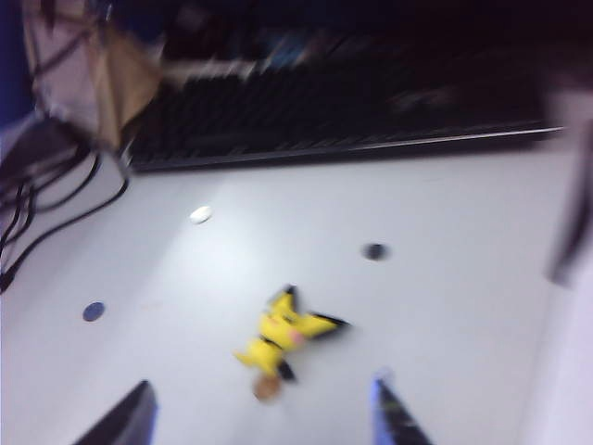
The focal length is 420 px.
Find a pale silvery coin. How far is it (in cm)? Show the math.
Position in the image: (201, 215)
Edge pixels: (190, 220), (211, 209)
Size in pixels = √((211 - 190)² + (220 - 209)²) = 24 px
Physical size ≈ 2.4 cm
Depth = focal length · physical size / size in pixels = 420 · 2.4 / 24 = 42.0 cm
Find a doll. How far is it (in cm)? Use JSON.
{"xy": [283, 339], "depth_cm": 29.4}
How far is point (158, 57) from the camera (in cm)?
57.9
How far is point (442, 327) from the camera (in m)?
0.299
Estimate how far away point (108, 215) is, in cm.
45.3
